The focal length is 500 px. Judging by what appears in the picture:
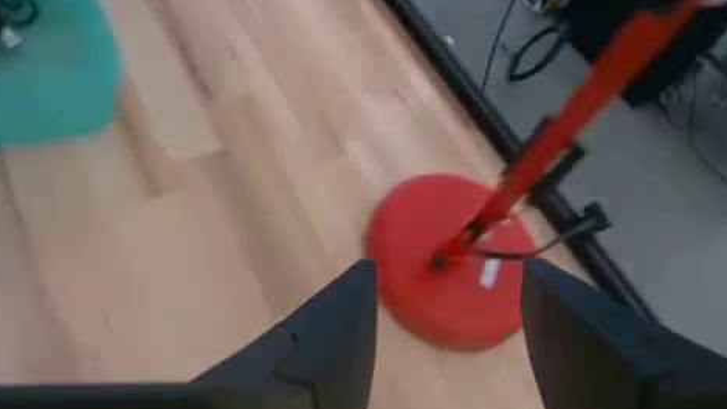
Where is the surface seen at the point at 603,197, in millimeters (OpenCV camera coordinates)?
(968, -27, 1948)

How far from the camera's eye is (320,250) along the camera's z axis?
380 mm

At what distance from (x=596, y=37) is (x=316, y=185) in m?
2.303

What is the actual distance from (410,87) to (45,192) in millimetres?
327

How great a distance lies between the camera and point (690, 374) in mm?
58

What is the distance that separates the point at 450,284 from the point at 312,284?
10.0 centimetres

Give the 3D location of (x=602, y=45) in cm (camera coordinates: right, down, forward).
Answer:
(112.6, -74.8, 226.2)

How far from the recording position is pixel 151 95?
406 millimetres

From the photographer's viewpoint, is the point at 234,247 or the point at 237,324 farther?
the point at 234,247

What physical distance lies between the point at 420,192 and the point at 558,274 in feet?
1.037

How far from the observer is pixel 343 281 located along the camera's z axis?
90 millimetres

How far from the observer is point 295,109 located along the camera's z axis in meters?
0.448

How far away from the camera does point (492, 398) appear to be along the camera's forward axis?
1.178ft

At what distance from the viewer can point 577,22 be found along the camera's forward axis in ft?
7.503

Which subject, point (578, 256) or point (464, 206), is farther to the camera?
point (578, 256)

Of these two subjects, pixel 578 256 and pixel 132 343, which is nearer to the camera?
pixel 132 343

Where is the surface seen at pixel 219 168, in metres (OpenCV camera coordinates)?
(-0.108, -0.028, 0.390)

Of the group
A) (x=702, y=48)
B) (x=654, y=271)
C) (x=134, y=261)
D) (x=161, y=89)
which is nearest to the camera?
(x=134, y=261)

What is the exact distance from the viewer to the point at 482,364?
371mm

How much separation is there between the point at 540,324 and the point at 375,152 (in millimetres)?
366

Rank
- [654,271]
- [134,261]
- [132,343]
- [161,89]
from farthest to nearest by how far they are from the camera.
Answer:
[654,271], [161,89], [134,261], [132,343]

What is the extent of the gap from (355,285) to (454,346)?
297 millimetres

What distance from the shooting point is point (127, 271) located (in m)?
0.328
